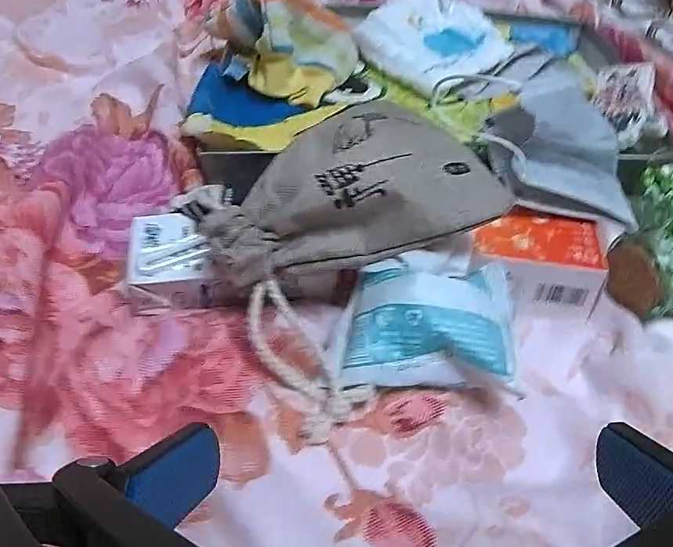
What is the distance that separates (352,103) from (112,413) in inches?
12.72

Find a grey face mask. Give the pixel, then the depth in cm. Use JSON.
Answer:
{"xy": [566, 146], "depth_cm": 33.7}

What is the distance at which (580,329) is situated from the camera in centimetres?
31.9

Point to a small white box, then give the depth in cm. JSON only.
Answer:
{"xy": [165, 263], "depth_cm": 30.0}

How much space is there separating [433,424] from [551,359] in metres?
0.092

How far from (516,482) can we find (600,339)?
0.386ft

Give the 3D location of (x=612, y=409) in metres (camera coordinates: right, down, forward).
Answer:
(0.142, 0.071, 0.275)

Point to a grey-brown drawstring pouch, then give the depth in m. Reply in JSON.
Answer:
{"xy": [378, 193], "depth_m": 0.261}

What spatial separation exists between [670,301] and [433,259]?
154mm

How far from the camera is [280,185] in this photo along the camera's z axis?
270mm

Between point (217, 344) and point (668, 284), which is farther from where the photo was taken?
point (668, 284)

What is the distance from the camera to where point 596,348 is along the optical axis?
1.008 feet

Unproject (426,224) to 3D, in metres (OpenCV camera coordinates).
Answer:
(0.041, -0.023, 0.267)

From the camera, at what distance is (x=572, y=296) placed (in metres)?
0.315

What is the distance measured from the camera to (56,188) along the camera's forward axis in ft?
1.072

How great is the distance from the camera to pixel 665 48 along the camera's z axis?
0.510 metres

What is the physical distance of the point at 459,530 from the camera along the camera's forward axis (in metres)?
0.220

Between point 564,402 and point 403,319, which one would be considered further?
point 564,402

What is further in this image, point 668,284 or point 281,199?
point 668,284

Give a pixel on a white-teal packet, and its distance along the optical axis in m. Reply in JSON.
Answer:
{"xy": [432, 327], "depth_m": 0.251}

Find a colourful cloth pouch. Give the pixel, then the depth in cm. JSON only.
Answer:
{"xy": [284, 41], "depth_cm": 44.3}

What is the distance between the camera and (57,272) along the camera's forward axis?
31.7cm

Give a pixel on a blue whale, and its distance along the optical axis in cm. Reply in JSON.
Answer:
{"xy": [441, 41], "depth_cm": 48.9}
